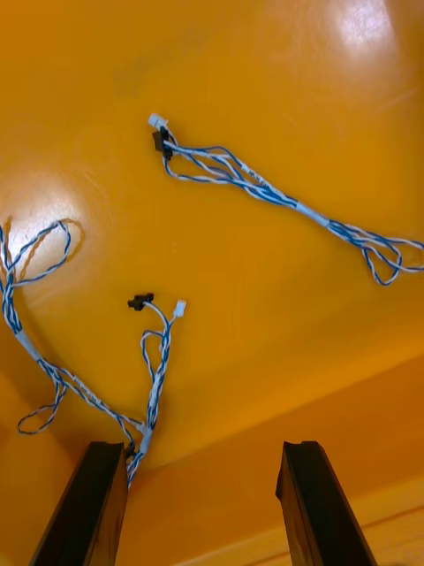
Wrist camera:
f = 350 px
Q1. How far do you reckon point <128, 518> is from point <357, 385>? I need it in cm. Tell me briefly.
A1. Between point <128, 518> and point <357, 385>, the distance is 15.6 centimeters.

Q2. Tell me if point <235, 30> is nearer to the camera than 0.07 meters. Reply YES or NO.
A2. NO

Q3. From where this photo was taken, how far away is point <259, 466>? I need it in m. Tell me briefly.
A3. Point <259, 466> has a depth from the camera of 0.189 meters.

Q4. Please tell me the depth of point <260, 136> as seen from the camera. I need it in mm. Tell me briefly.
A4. In this image, the depth of point <260, 136> is roughly 165 millimeters.

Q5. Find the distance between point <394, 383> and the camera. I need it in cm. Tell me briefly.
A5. The distance from the camera to point <394, 383> is 19.0 centimeters.

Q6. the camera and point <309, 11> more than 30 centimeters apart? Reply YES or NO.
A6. NO

